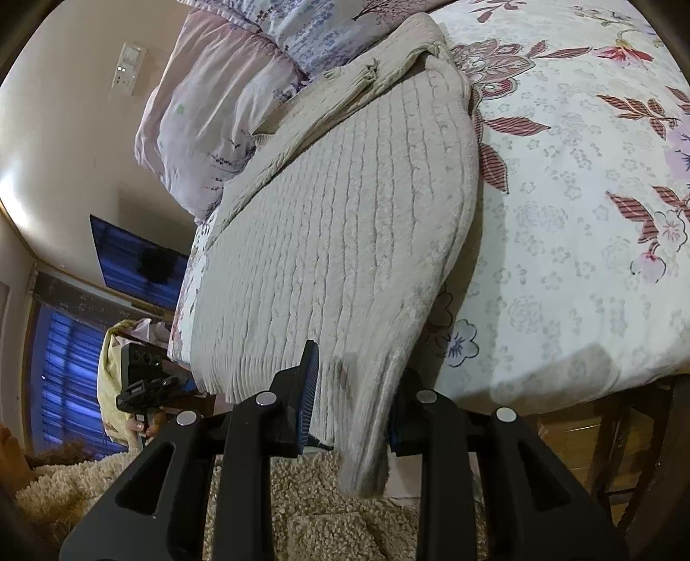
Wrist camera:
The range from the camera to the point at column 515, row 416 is sixty-four millimetres.
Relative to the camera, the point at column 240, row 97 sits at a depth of three hundred seventy-six millimetres.
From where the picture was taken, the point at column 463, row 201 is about one hundred eight millimetres away.
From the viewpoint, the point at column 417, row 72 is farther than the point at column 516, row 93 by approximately sixty-three millimetres.
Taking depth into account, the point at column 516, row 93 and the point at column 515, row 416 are one hundred seventy-three millimetres apart.
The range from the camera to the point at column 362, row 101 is two hundred ten millimetres.
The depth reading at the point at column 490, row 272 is one hundred four millimetres.
